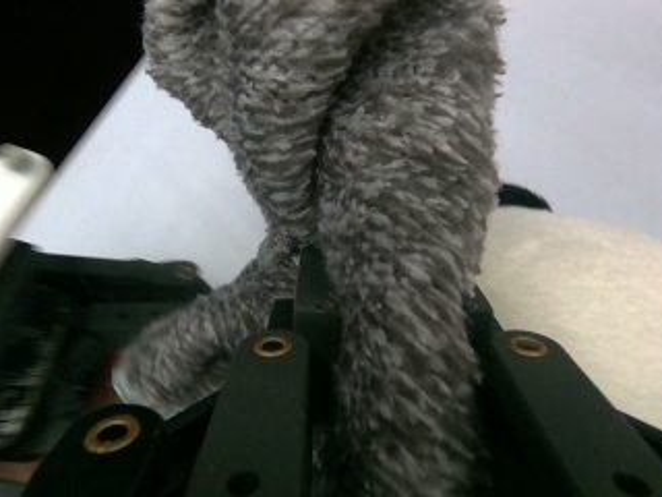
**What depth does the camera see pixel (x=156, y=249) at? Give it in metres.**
About 0.306 m

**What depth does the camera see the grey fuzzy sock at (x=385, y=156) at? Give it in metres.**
About 0.076 m

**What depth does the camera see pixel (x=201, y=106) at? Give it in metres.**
About 0.093 m

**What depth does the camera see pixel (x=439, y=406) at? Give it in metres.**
About 0.068 m

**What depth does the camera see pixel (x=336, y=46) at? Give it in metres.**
About 0.073 m

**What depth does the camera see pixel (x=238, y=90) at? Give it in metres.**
About 0.080 m

